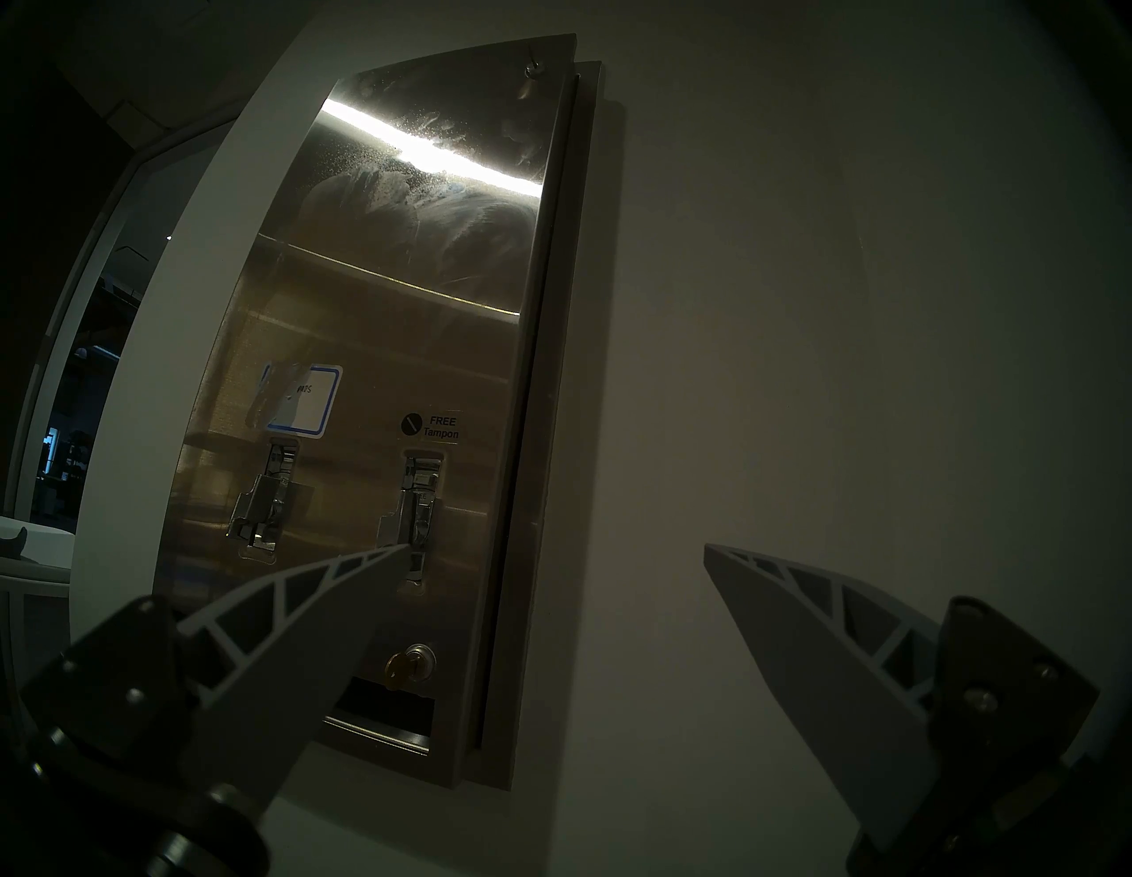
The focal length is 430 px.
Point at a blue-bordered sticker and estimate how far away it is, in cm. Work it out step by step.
Pixel: (304, 409)
Endpoints: (294, 434), (316, 364)
Apparent size = √((316 − 294)² + (434 − 364)²) = 73 px
Actual size ≈ 5.7 cm
Depth = focal length × actual size / apparent size = 430 × 5.7 / 73 = 33.6 cm
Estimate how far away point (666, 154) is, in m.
0.40
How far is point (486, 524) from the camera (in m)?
0.27
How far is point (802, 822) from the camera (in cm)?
22.9
